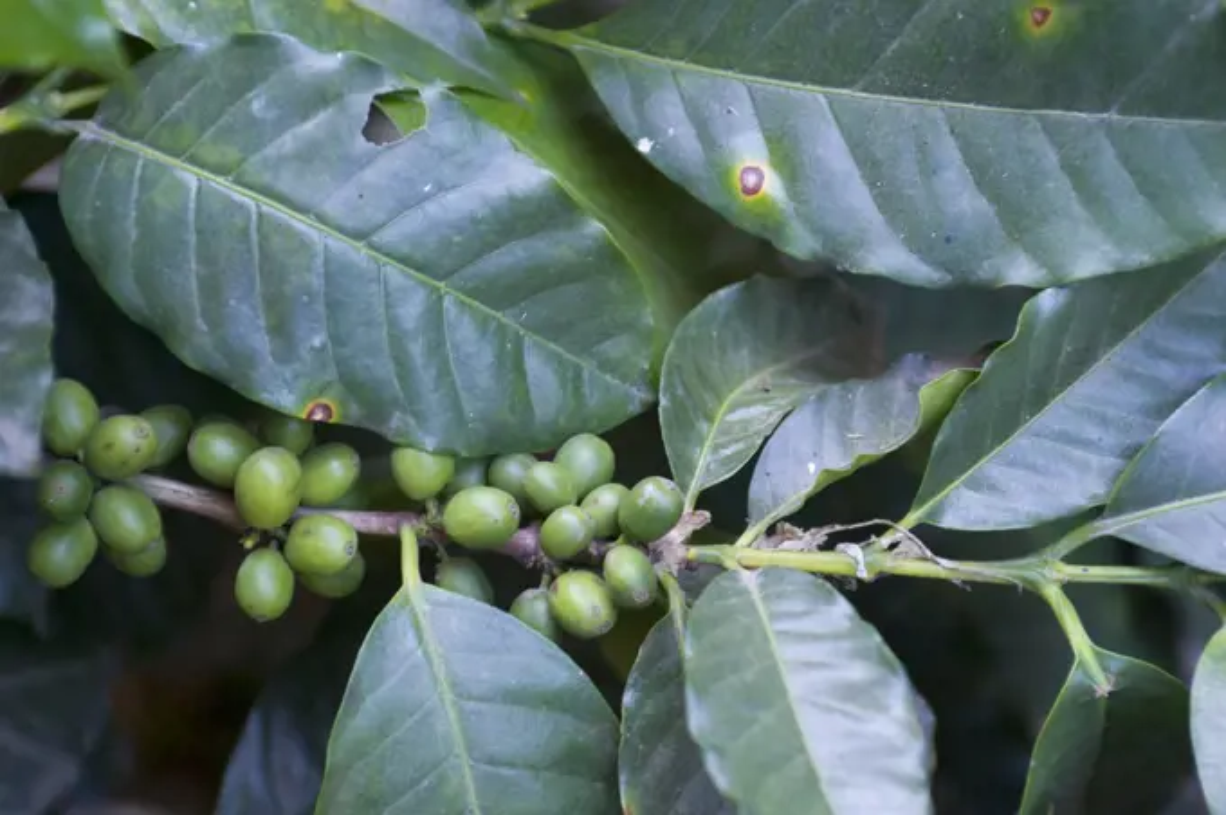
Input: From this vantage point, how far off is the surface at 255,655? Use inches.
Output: 16.2
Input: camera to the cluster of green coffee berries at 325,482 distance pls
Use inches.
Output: 12.6
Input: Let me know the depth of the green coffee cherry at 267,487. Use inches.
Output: 12.0
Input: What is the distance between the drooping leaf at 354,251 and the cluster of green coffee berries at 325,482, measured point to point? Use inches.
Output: 1.7
